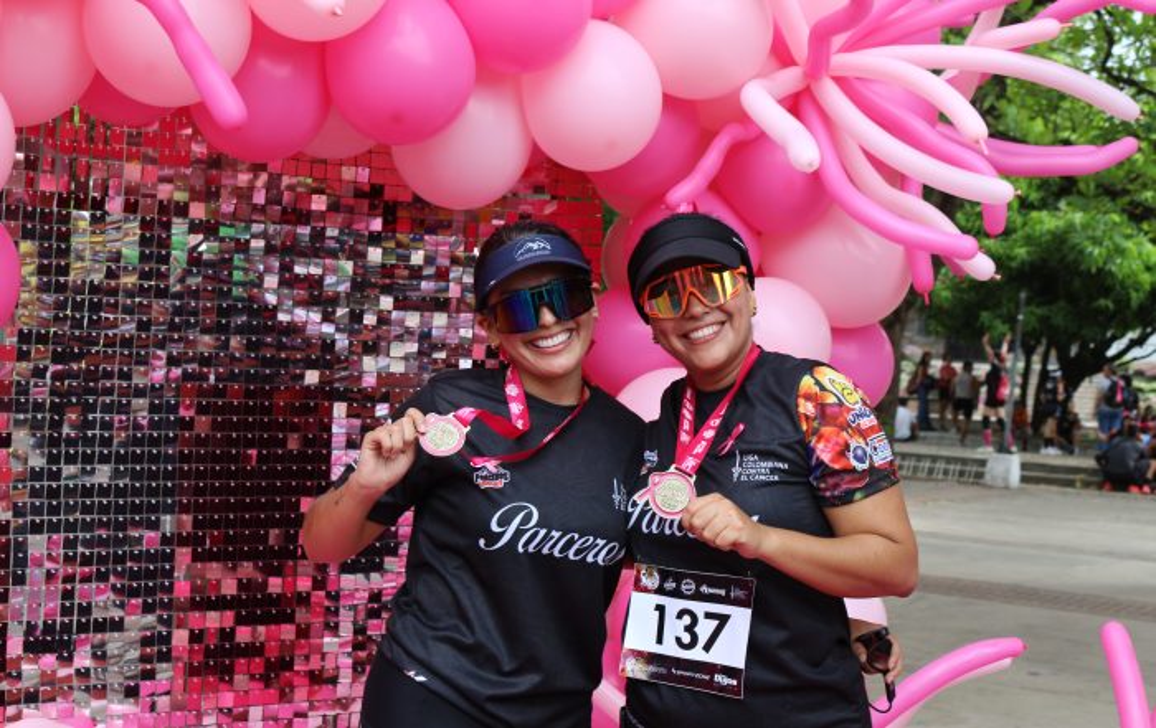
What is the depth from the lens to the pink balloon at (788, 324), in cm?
354.7
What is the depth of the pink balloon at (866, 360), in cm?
396.1
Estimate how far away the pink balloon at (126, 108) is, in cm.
312.1
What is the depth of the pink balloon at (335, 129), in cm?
333.6
